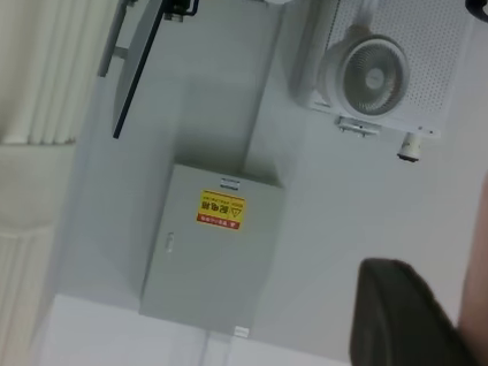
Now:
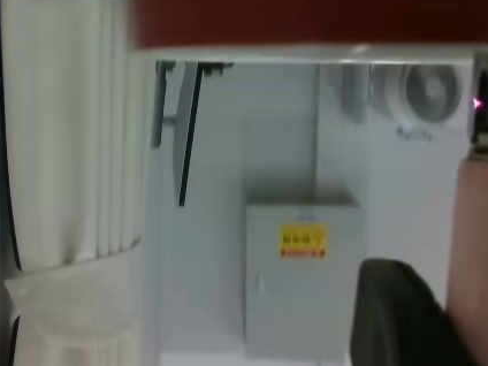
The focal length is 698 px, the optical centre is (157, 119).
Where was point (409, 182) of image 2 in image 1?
[334, 174]
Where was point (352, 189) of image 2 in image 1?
[280, 170]
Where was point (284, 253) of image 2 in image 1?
[200, 219]
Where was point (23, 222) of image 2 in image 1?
out of view
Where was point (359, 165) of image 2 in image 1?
[291, 148]
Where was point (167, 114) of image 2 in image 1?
[119, 46]
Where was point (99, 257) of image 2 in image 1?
[30, 144]
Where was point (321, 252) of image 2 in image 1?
[236, 225]
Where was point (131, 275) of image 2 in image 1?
[59, 172]
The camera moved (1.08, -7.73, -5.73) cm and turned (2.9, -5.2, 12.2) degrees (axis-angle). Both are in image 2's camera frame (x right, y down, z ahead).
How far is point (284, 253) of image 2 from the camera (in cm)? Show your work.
Same point in image 1: (200, 219)
Lens distortion: small
With the camera's turn undone = (200, 219) rotated by (-2.9, 5.2, -12.2) degrees = (289, 238)
Parallax in y = 238 − 253 = -15 px
Pixels from centre = 238 − 119 = 119 px
Depth = (focal length × move down − pixels from centre × move ahead) / parallax = (698 × (-7.73) − 119 × (-5.73)) / (-15) = (-5395.54 − (-681.87)) / (-15) = -4713.67 / (-15) = 314.2 cm
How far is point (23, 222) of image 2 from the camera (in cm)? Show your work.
Same point in image 1: out of view, so can't triangulate
Estimated depth ≈ 82.3 cm
